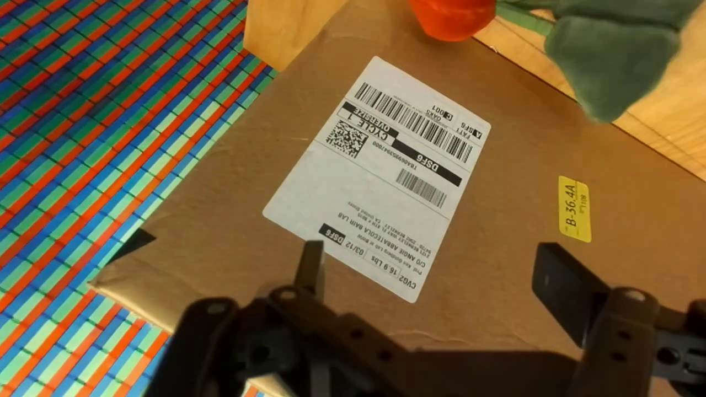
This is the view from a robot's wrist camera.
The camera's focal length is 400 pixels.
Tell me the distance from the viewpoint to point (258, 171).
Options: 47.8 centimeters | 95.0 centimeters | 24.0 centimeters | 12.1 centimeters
24.0 centimeters
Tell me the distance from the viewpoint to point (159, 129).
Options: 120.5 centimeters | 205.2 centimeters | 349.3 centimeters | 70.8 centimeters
70.8 centimeters
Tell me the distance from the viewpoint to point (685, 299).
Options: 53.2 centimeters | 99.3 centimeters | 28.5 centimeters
28.5 centimeters
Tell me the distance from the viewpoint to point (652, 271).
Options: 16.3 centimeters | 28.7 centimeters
28.7 centimeters
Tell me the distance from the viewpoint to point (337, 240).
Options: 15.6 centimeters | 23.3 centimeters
23.3 centimeters
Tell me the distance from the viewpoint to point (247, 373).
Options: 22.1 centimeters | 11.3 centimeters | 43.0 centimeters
11.3 centimeters
